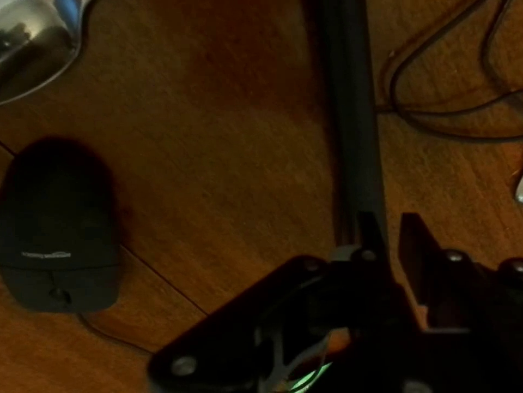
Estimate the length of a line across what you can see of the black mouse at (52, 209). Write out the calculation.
Physical size: about 10.2 cm
Edges: (50, 138), (57, 312)
Size in pixels = sqrt((57 - 50)^2 + (312 - 138)^2) = 174 px
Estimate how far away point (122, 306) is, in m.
0.269
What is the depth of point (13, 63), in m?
0.173
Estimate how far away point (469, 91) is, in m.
0.247
